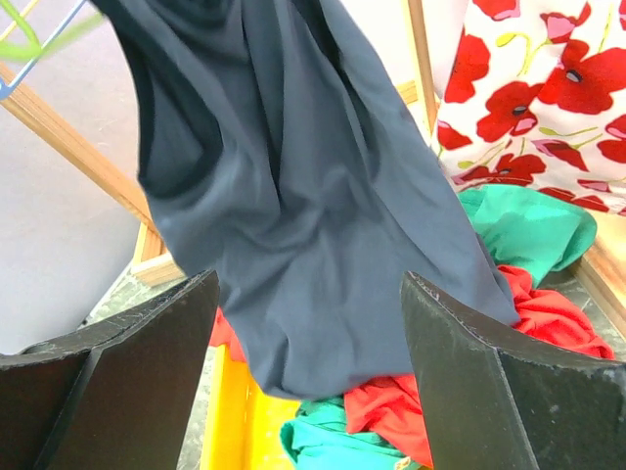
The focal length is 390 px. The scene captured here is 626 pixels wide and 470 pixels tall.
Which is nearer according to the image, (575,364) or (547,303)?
(575,364)

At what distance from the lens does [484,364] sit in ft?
0.24

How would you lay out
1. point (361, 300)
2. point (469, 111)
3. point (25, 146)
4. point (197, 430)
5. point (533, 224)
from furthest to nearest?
point (25, 146), point (197, 430), point (533, 224), point (361, 300), point (469, 111)

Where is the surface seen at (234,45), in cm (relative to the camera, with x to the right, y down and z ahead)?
(-6.8, -14.8, 30.3)

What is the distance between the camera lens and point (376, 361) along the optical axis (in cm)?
35.1

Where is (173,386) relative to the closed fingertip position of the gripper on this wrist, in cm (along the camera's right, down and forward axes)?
(-3.6, 2.4, -4.2)

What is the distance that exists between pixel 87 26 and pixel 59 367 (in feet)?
2.49

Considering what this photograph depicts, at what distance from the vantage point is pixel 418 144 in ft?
1.04

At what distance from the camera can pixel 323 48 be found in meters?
0.32

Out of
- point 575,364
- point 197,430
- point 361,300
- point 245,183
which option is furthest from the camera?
point 197,430

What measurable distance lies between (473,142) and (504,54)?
78mm

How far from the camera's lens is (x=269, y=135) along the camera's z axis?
342 mm

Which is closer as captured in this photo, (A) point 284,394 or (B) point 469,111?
(B) point 469,111

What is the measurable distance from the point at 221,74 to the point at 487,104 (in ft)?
0.69

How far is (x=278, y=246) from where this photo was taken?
0.39 metres

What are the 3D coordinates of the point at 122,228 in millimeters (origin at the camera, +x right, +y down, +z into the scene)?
(-391, -8, 756)

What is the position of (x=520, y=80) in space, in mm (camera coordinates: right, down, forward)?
(141, -107, 268)

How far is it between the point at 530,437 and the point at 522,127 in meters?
0.30

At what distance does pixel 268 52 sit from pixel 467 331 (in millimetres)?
291

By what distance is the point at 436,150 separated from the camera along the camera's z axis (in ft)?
1.11

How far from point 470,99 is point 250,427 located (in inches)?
17.04

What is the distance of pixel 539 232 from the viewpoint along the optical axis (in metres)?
0.41

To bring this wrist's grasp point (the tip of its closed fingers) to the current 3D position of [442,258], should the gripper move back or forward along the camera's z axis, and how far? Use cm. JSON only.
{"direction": "forward", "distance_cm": 18.8}

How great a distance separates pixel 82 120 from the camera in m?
0.66

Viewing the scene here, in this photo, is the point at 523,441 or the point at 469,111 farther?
the point at 469,111

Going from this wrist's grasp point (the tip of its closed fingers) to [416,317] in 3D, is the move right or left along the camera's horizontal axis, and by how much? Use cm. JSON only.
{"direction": "right", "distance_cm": 3.7}

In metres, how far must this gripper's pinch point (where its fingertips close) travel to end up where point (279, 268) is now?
0.25
